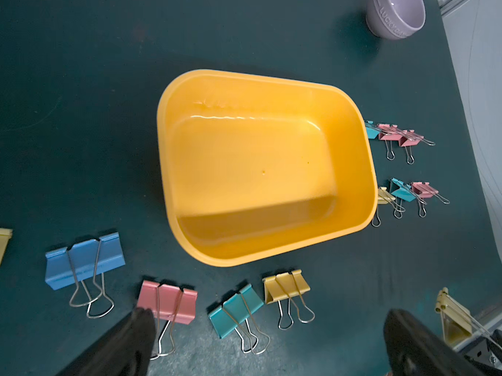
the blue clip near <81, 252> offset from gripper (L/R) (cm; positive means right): -15.4
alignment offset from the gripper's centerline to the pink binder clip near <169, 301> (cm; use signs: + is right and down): -9.1, 10.3
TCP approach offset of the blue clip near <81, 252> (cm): 9.4
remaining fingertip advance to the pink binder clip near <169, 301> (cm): 9.3
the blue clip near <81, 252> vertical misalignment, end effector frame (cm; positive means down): 5.0
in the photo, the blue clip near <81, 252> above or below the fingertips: above
